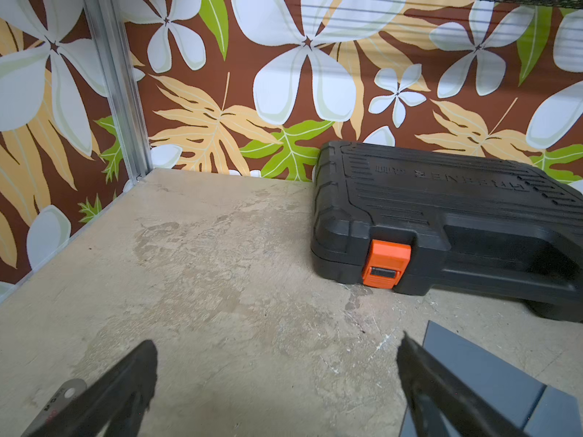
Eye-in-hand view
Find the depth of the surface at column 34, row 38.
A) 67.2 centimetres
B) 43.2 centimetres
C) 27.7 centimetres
C)

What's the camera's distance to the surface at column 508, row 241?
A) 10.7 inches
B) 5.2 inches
A)

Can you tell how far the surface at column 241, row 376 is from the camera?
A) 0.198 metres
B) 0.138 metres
A)

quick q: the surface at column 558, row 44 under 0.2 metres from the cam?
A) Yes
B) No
B)

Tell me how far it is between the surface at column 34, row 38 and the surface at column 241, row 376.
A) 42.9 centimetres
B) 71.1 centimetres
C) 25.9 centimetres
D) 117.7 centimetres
A)

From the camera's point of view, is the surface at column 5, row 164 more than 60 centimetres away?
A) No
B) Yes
A)

